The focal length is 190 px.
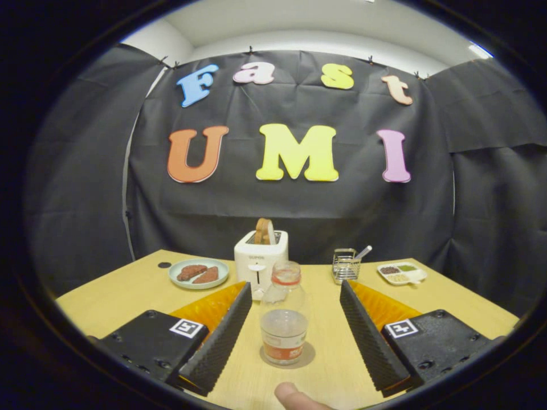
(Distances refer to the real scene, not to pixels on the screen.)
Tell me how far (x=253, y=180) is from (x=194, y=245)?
41.9 cm

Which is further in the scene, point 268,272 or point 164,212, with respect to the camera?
point 164,212

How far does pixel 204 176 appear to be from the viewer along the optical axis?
0.772 m

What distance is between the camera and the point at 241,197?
0.753m

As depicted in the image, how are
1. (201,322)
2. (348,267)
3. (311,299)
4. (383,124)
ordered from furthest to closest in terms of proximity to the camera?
(383,124)
(348,267)
(311,299)
(201,322)

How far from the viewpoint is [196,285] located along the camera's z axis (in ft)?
1.350

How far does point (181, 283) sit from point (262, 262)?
253 millimetres

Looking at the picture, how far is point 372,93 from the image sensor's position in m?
0.728

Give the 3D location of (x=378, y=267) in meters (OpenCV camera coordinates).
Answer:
(0.355, 0.249, 0.535)

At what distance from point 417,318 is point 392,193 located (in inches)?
31.63

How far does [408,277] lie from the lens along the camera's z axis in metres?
0.424

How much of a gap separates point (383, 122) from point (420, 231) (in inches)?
25.45

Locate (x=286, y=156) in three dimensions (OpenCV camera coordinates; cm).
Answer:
(5.0, -23.0, 75.5)

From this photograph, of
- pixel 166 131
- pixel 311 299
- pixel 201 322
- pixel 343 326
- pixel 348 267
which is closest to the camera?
pixel 201 322

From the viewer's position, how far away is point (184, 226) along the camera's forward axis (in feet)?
2.521

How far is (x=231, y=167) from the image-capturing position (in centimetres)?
76.5

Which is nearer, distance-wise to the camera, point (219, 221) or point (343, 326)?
point (343, 326)

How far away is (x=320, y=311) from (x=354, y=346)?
0.127 m

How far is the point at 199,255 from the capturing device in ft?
2.485

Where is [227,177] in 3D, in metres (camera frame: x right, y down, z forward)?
(-0.194, -0.133, 0.763)

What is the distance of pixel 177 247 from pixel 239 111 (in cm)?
78.3

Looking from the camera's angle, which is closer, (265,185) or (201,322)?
(201,322)

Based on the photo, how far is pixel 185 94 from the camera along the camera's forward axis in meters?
0.812
